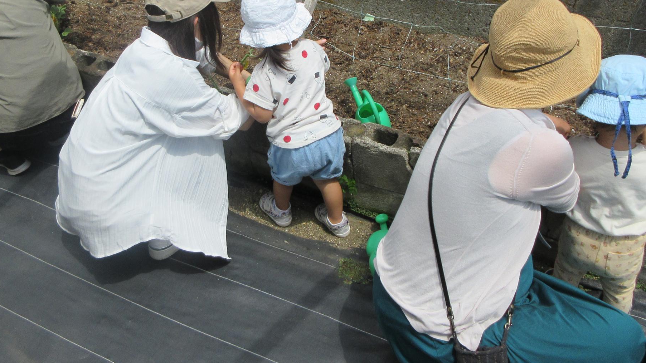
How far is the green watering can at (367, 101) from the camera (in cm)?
295.5
